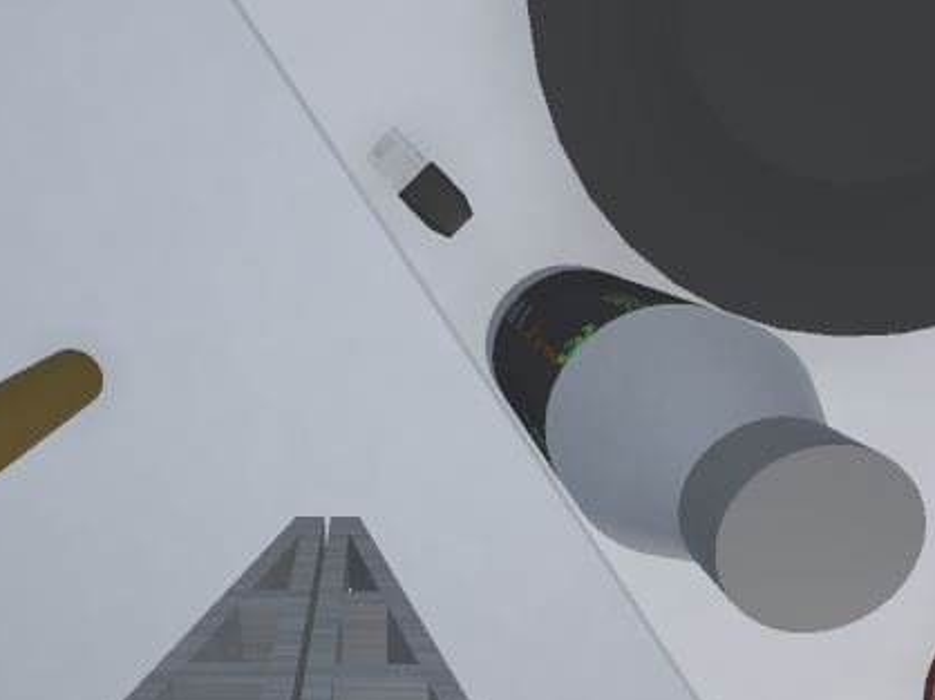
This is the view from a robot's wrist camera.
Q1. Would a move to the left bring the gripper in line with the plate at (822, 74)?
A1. no

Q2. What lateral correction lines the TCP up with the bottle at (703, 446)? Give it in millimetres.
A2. right 62 mm

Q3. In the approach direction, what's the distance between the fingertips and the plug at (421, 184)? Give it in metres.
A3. 0.111 m

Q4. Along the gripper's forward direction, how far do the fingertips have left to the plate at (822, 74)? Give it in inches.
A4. 4.9 in

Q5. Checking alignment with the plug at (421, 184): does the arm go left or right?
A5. right

